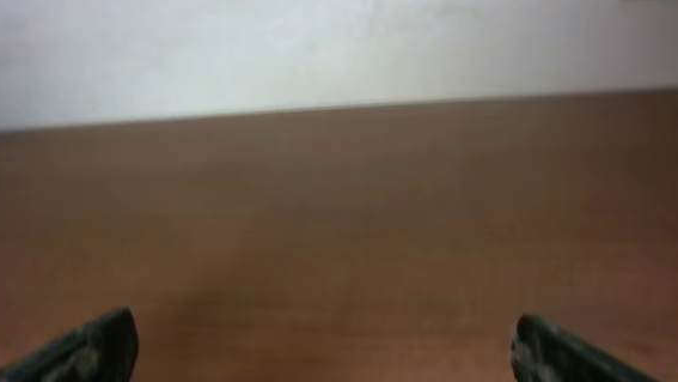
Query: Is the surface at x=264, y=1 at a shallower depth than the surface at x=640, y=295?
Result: no
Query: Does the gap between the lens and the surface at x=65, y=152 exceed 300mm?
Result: yes
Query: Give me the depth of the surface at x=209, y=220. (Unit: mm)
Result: That's 426mm.
